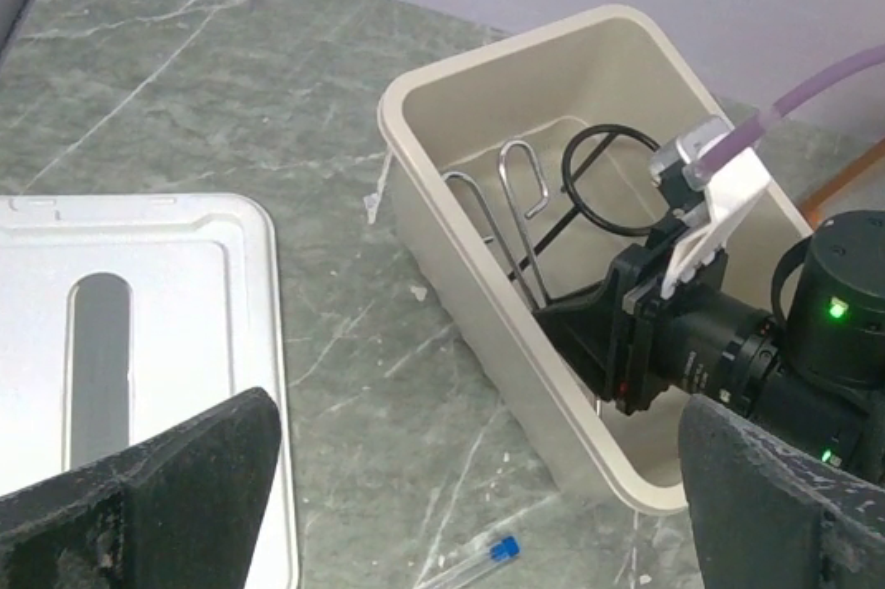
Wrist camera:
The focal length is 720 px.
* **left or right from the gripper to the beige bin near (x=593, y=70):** Right
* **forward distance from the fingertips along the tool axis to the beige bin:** 39 centimeters
